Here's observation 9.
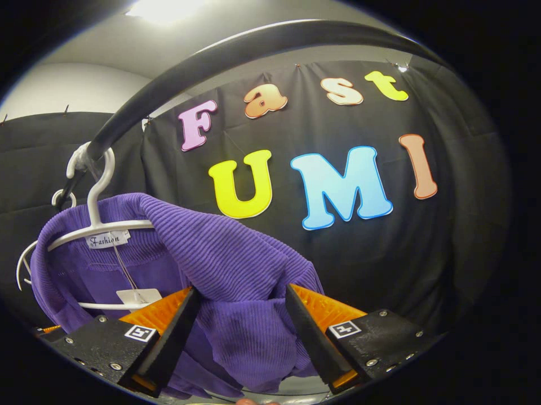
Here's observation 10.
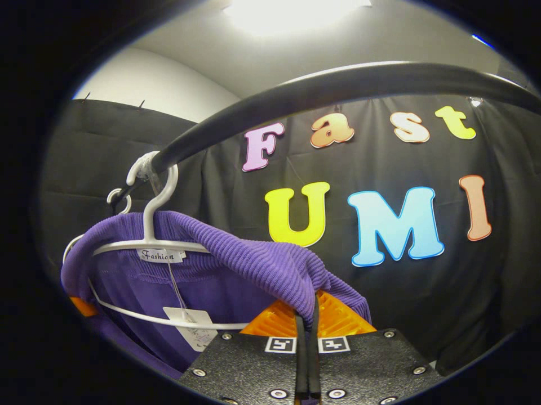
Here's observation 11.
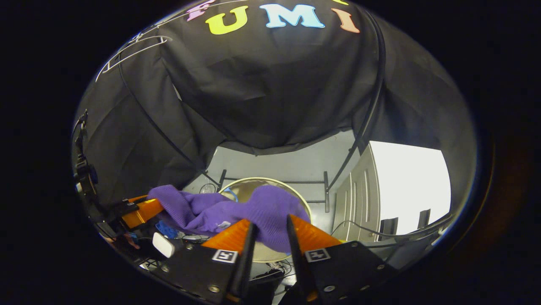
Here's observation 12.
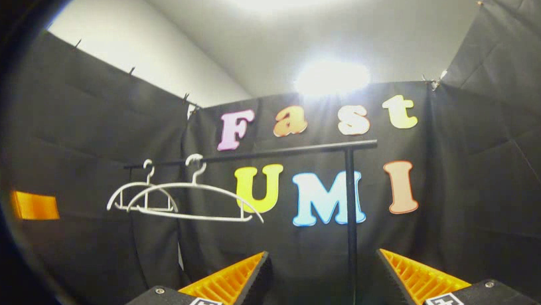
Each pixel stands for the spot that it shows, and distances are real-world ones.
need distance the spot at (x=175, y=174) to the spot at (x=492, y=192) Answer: about 184.7 cm
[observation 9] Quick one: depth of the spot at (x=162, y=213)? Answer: about 12.2 cm
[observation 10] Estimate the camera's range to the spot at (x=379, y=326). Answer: about 45.8 cm
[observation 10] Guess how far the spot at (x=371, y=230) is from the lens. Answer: about 57.5 cm
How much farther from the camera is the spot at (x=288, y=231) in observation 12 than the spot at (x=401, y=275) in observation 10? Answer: 55.6 cm
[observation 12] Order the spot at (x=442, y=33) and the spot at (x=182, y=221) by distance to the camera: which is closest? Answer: the spot at (x=182, y=221)
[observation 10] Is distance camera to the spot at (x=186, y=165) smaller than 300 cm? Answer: yes
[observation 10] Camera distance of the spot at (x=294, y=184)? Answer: about 83.2 cm
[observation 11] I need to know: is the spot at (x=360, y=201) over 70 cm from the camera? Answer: no
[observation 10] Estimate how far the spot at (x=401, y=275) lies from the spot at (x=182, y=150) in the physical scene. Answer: about 71.6 cm
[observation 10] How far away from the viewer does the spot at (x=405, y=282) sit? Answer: about 45.7 cm
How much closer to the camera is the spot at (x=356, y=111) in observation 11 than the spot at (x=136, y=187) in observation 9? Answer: 26.6 cm
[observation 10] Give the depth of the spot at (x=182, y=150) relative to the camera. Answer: about 10.7 cm
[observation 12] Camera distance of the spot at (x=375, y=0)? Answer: about 146.6 cm
